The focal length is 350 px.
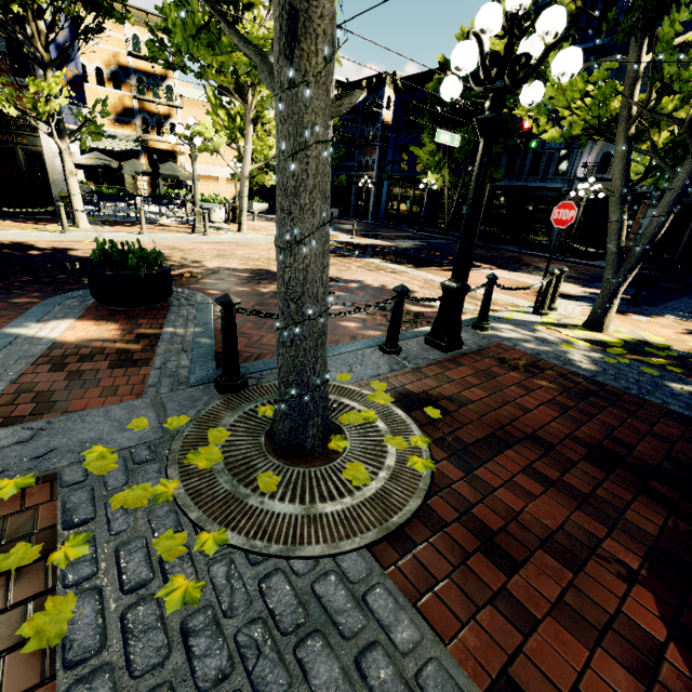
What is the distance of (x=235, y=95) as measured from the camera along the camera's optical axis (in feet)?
39.0

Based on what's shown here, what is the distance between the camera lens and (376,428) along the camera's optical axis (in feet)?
9.18

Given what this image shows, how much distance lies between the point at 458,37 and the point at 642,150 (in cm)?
2046

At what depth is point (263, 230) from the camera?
16.0 m

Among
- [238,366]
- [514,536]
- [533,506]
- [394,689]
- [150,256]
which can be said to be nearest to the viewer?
[394,689]

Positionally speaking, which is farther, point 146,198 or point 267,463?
point 146,198

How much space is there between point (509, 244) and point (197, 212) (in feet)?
61.0

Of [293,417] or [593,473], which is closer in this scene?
[293,417]

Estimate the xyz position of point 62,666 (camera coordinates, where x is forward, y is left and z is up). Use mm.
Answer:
(1286, 1055, -1192)

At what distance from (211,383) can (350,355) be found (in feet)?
5.23

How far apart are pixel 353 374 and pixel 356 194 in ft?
116

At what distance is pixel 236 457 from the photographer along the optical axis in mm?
2348

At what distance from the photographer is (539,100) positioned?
383 cm

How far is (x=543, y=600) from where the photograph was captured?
1.70 metres

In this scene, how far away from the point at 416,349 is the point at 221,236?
35.0ft

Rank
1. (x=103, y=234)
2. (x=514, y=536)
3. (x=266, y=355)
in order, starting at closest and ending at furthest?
(x=514, y=536), (x=266, y=355), (x=103, y=234)

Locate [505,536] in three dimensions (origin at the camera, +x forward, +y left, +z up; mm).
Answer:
(2014, -928, -1111)

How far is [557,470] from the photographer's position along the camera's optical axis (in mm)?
2600

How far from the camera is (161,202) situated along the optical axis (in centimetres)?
1475

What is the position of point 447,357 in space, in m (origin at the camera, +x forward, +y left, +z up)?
(4.31, -1.26, -0.14)

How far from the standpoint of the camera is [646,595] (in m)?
1.78

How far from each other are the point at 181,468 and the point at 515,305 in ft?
24.8

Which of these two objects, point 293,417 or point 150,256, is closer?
point 293,417
